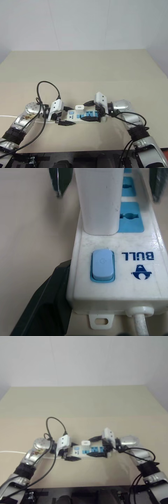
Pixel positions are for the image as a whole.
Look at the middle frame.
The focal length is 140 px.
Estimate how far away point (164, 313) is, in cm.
8.6
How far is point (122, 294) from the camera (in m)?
0.067
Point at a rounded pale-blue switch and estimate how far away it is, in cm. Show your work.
Position in the image: (102, 265)
Opposite edges: (92, 264), (113, 264)
Span in the image = 113 − 92 = 21 px
Actual span ≈ 1.1 cm
Distance from the camera = focal length × actual span / span in the image = 140 × 1.1 / 21 = 7.3 cm
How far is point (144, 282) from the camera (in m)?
0.070
